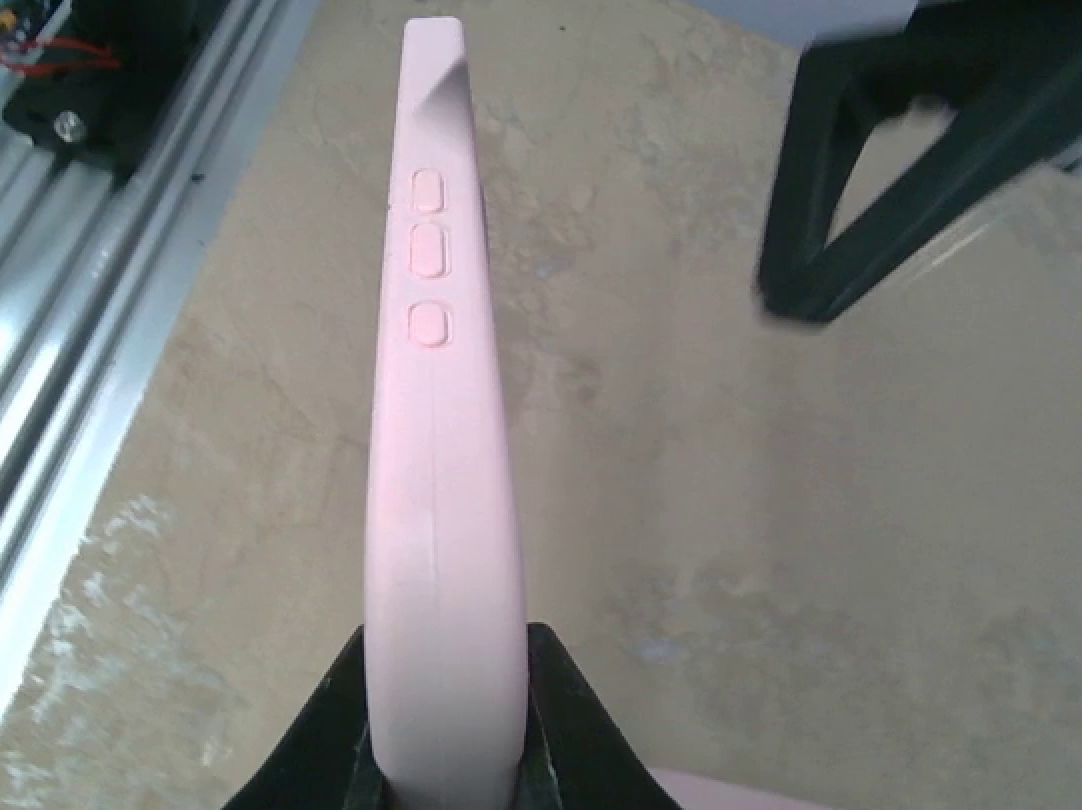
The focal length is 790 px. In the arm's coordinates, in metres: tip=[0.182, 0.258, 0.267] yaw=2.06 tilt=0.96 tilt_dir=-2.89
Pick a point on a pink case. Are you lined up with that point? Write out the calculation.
Pink case: at (445, 629)
Where the gripper would land, going straight down: (255, 749)
Error right in the picture ≈ -0.016 m (as if seen from straight overhead; perspective puts the point's pixel right of the landing spot)
Error up in the picture ≈ -0.004 m
Picture right, in the arm's axes = (cos(yaw), sin(yaw)) = (cos(2.06), sin(2.06)) = (-0.470, 0.883)
Picture up, in the arm's axes = (-sin(yaw), cos(yaw)) = (-0.883, -0.470)
Move = error right × picture right + error up × picture up = -0.016 × (-0.470, 0.883) + (-0.004) × (-0.883, -0.470) = (0.011, -0.012) m
Goal = tip + move = (0.182, 0.258) + (0.011, -0.012) = (0.193, 0.246) m
Length of the move = √(0.011² + (-0.012)²) = 0.016 m
Lined up (within 0.02 m)? 0.016 < 0.02, so yes
